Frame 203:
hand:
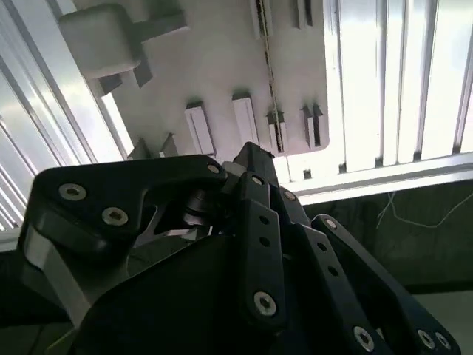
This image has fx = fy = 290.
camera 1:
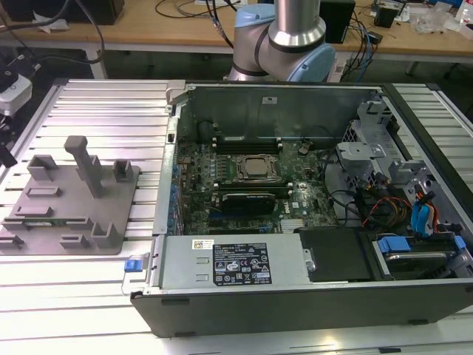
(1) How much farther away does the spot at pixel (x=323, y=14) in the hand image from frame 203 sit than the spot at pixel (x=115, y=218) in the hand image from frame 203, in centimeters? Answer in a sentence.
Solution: Behind the spot at pixel (x=115, y=218) in the hand image from frame 203, at a greater camera distance, sits the spot at pixel (x=323, y=14) in the hand image from frame 203, by 17.8 centimetres.
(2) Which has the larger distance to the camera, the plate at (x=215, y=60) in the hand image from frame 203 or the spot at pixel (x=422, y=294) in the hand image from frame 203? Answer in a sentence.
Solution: Out of the plate at (x=215, y=60) in the hand image from frame 203 and the spot at pixel (x=422, y=294) in the hand image from frame 203, the one further from the camera is the spot at pixel (x=422, y=294) in the hand image from frame 203.
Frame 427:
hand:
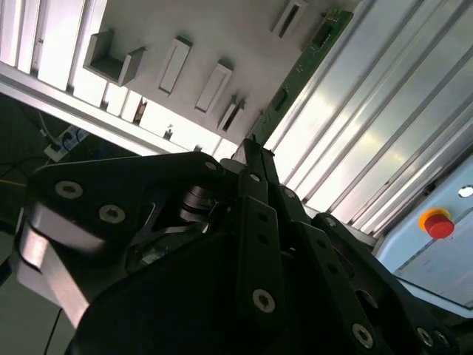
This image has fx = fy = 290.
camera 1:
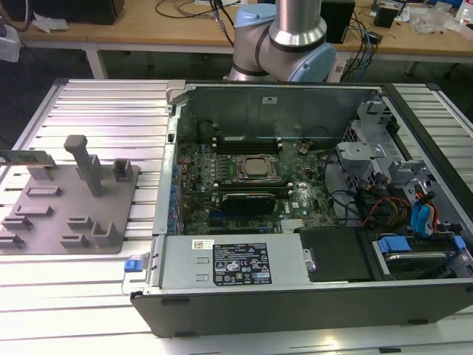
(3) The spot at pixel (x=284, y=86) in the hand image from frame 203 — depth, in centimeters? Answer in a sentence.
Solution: The depth of the spot at pixel (x=284, y=86) in the hand image from frame 203 is 27.8 centimetres.
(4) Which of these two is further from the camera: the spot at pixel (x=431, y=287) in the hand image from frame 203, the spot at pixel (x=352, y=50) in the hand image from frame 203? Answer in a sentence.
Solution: Between the spot at pixel (x=431, y=287) in the hand image from frame 203 and the spot at pixel (x=352, y=50) in the hand image from frame 203, the greater distance from the camera belongs to the spot at pixel (x=431, y=287) in the hand image from frame 203.
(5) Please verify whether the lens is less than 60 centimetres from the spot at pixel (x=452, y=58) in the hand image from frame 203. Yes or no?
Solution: yes
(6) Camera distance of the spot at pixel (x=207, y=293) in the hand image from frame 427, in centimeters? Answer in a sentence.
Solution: Looking through the camera, the spot at pixel (x=207, y=293) in the hand image from frame 427 is about 7.0 centimetres away.
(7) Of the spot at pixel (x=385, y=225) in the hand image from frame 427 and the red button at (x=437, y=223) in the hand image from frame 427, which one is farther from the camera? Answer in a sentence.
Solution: For the red button at (x=437, y=223) in the hand image from frame 427 versus the spot at pixel (x=385, y=225) in the hand image from frame 427, the deeper object is the spot at pixel (x=385, y=225) in the hand image from frame 427.
